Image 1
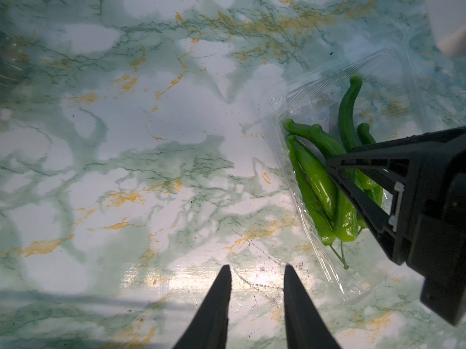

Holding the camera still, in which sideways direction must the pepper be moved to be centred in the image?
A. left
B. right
A
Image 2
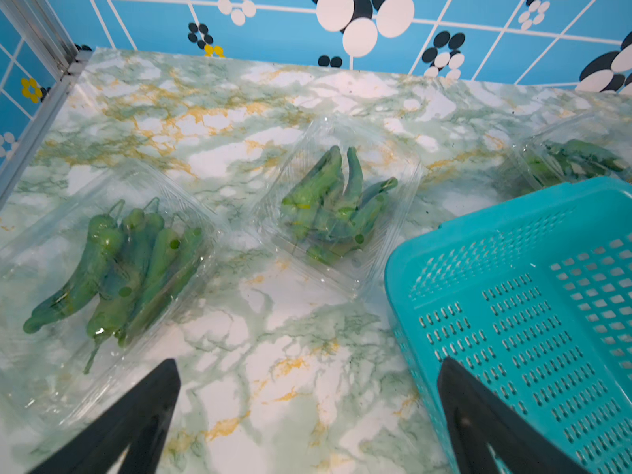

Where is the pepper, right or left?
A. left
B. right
A
